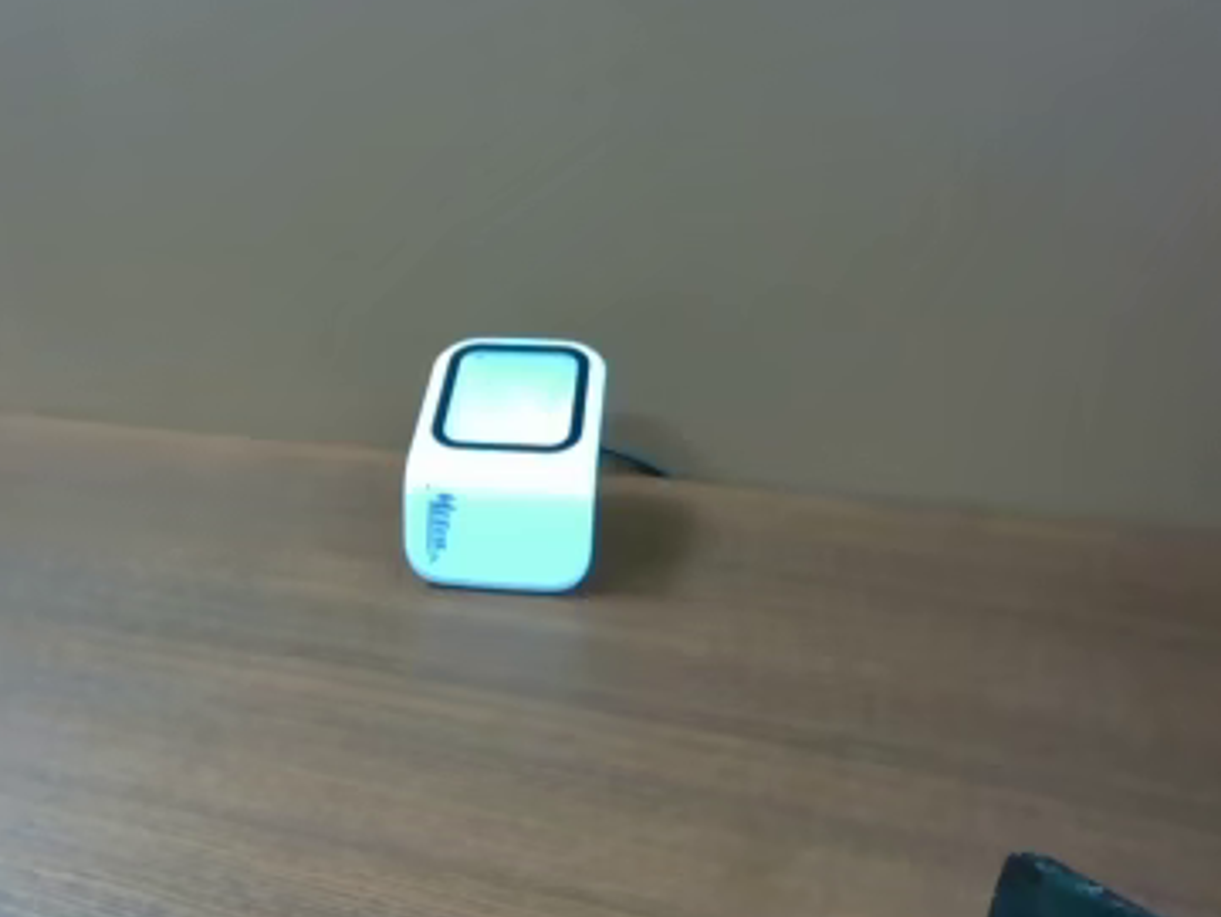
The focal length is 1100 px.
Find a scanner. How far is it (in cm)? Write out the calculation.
Position in the image: (509, 465)
Opposite edges: (409, 457), (598, 469)
Apparent span = √((598 − 409)² + (469 − 457)²) = 189 px
Physical span ≈ 9.0 cm
Distance = focal length × physical span / apparent span = 1100 × 9.0 / 189 = 52.4 cm
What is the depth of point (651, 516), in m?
0.596
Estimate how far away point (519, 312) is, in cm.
63.0
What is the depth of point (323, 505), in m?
0.622
